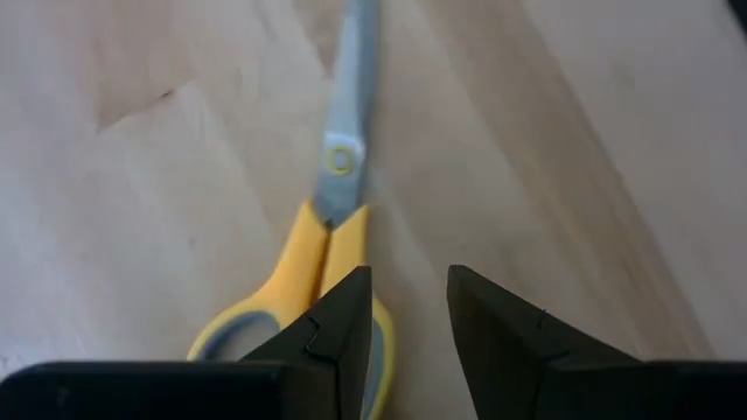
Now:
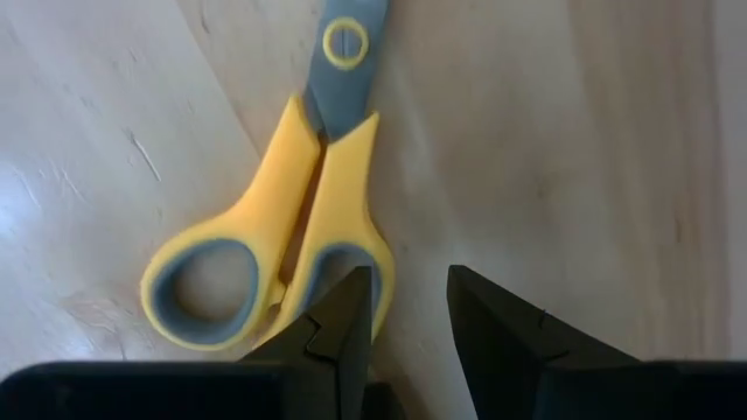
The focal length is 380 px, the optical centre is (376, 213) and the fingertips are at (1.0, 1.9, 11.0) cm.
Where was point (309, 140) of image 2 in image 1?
[319, 228]
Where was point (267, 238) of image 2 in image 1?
[288, 307]
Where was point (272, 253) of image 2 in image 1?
[292, 318]
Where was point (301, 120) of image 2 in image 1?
[312, 215]
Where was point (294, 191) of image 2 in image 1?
[309, 269]
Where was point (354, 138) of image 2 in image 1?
[351, 222]
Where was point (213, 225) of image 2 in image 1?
[245, 303]
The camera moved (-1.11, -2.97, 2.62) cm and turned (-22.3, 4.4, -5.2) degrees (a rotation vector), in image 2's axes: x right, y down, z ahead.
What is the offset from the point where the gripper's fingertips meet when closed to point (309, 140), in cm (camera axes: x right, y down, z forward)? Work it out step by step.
In image 1: (319, 228)
Lens distortion: small
Corrected for the turn = (319, 228) rotated by (22.3, -4.4, 5.2) degrees = (289, 66)
Shift in y = 66 - 140 = -74 px
Pixels from centre = 66 - 213 = -147 px
Depth = (focal length * move down - pixels from centre * move ahead) / shift = (380 * (-2.97) - (-147) * 2.62) / (-74) = (-1128.6 - (-385.14)) / (-74) = -743.46 / (-74) = 10.0 cm
Right of the camera = (x - centre x) * depth / focal length = (309 - 376) * 10.0 / 380 = -1.8 cm
Down from the camera = (y - centre y) * depth / focal length = (140 - 213) * 10.0 / 380 = -1.9 cm
From the fingertips = (right, down, depth) - fingertips = (-1.8, -1.9, 10.0) - (1.0, 1.9, 11.0) = (-2.8, -3.8, -1.0) cm
Between the fingers? no
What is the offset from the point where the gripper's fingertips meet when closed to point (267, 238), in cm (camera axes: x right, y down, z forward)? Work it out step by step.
In image 1: (288, 307)
Lens distortion: small
Corrected for the turn = (288, 307) rotated by (22.3, -4.4, 5.2) degrees = (256, 148)
Shift in y = 148 - 238 = -90 px
Pixels from centre = 148 - 213 = -65 px
Depth = (focal length * move down - pixels from centre * move ahead) / shift = (380 * (-2.97) - (-65) * 2.62) / (-90) = (-1128.6 - (-170.3)) / (-90) = -958.3 / (-90) = 10.6 cm
Right of the camera = (x - centre x) * depth / focal length = (267 - 376) * 10.6 / 380 = -3.0 cm
Down from the camera = (y - centre y) * depth / focal length = (238 - 213) * 10.6 / 380 = 0.7 cm
From the fingertips = (right, down, depth) - fingertips = (-3.0, 0.7, 10.6) - (1.0, 1.9, 11.0) = (-4.0, -1.2, -0.4) cm
Between the fingers? maybe
